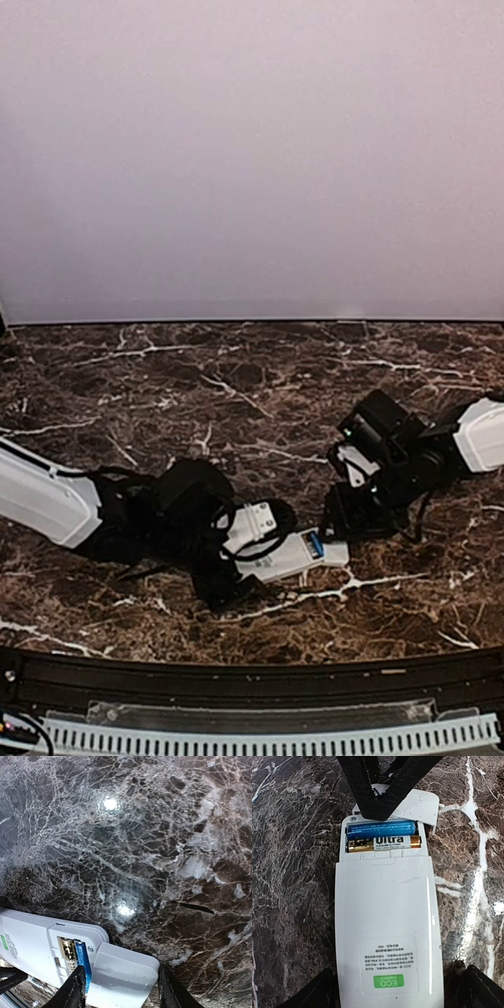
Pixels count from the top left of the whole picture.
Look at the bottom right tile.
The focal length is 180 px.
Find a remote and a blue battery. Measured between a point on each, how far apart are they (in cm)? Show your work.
Remote: at (387, 914), depth ≈ 8.9 cm
Blue battery: at (382, 828), depth ≈ 10.5 cm
Offset across the image ≈ 4.8 cm
Depth offset = 10.5 − 8.9 = 1.6 cm
Distance = √(offset across the image² + depth offset²) = √(4.8² + 1.6²) = 5.1 cm
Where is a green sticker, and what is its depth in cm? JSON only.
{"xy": [388, 983], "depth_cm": 7.9}
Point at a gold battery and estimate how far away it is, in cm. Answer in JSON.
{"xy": [384, 842], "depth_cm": 10.3}
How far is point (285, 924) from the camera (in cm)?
10.5
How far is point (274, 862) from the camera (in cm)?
11.7
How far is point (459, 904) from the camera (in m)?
0.107
